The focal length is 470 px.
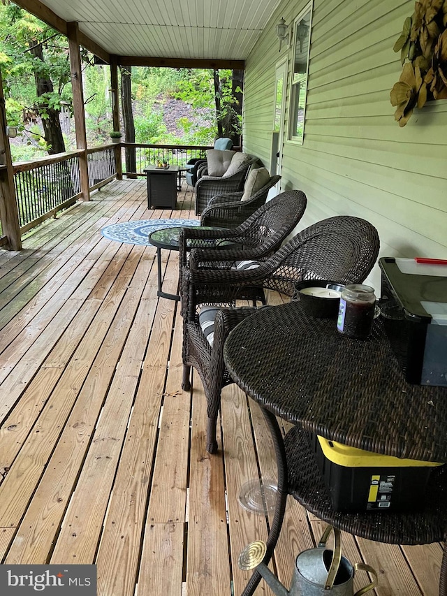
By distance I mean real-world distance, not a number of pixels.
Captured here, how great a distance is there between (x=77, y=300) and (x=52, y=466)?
1976 mm

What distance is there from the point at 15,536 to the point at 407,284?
1441 millimetres

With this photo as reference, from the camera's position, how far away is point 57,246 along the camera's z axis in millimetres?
5266

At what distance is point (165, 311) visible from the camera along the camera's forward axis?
346 cm

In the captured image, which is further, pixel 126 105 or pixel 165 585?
pixel 126 105

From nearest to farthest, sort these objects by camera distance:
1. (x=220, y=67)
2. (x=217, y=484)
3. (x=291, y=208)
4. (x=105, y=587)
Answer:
(x=105, y=587) < (x=217, y=484) < (x=291, y=208) < (x=220, y=67)

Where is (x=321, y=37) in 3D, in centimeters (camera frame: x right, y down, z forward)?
(79, -209, 373)

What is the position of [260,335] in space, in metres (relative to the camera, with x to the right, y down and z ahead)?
(0.10, 0.10, 1.29)

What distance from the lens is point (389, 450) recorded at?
87 cm

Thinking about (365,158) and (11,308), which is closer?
(365,158)

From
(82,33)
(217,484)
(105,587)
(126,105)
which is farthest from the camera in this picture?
(126,105)

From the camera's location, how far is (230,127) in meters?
13.8

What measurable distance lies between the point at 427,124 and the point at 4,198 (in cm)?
430

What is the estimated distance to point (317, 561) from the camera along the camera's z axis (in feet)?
3.84

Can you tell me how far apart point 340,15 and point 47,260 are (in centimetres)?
337

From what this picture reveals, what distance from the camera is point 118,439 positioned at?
202 cm

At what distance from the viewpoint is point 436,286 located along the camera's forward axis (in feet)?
3.88

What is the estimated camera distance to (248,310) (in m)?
1.75

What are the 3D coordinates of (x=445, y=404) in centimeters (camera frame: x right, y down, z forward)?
(47, 23, 99)

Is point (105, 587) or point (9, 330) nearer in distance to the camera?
point (105, 587)

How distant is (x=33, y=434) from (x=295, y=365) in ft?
4.66

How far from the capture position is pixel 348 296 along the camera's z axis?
4.08 feet

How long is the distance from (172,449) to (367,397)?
1.17 meters
